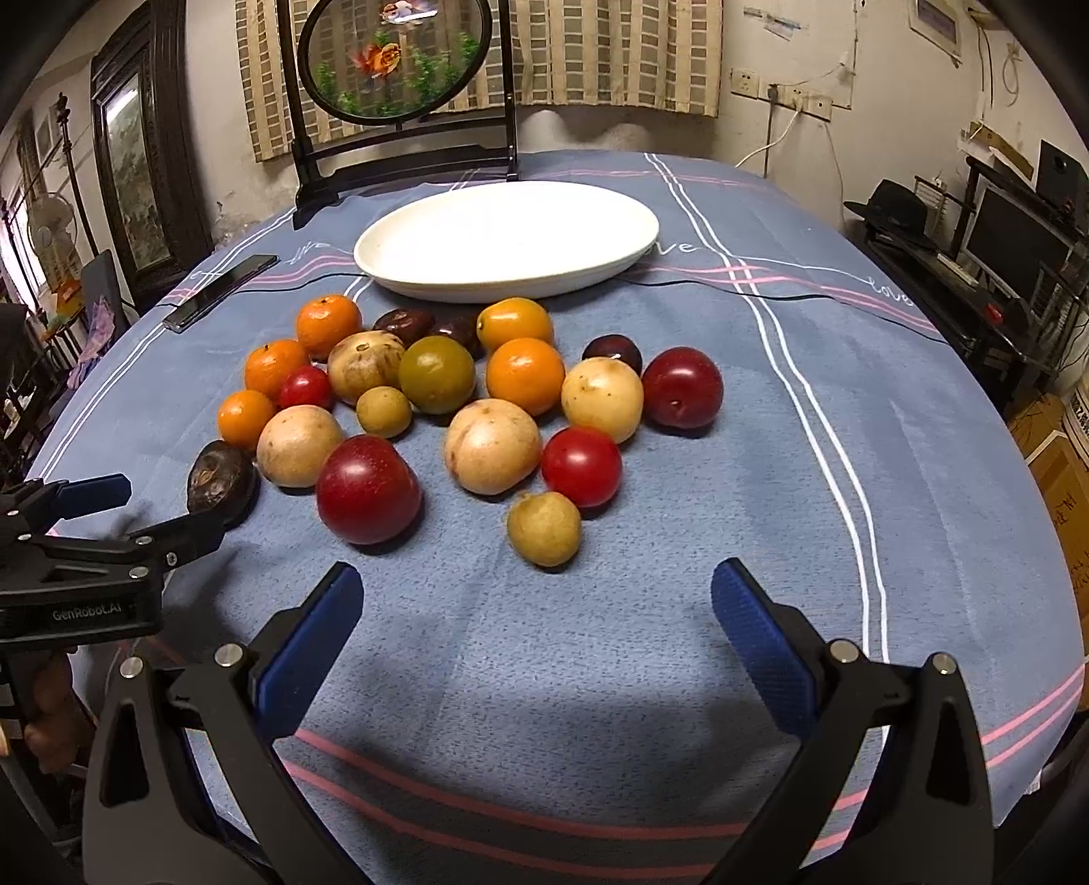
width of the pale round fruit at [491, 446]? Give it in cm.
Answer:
It's about 4 cm across.
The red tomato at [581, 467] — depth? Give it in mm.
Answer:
It's 151 mm away.
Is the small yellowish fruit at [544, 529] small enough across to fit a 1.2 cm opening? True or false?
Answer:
False.
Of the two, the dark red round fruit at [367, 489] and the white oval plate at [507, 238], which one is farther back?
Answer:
I think the white oval plate.
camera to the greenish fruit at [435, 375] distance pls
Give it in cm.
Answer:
I'd estimate 19 cm.
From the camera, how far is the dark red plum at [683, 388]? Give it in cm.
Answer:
The dark red plum at [683, 388] sits about 17 cm away.
